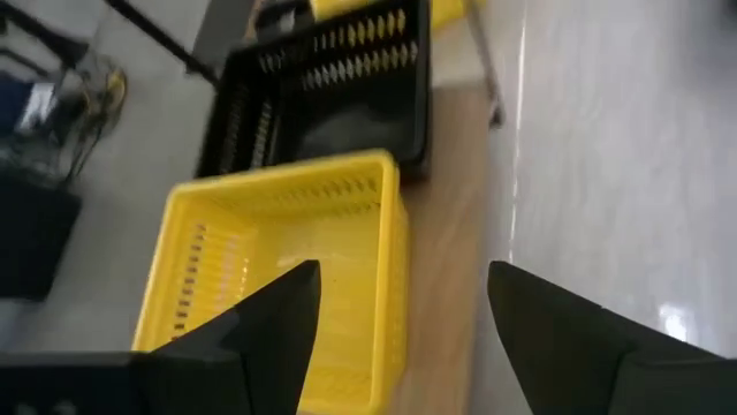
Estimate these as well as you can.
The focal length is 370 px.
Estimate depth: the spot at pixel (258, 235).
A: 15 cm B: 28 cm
B
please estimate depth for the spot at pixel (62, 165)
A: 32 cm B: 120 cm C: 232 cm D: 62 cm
C
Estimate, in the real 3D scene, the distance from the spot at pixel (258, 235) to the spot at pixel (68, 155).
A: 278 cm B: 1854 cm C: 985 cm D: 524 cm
A
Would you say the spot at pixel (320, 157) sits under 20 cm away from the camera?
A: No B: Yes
A
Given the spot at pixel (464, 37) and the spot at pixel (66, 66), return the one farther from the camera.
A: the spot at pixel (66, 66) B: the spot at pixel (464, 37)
A
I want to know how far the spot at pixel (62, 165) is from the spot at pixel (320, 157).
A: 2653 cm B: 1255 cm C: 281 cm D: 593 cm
C
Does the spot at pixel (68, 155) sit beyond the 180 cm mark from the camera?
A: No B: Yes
B
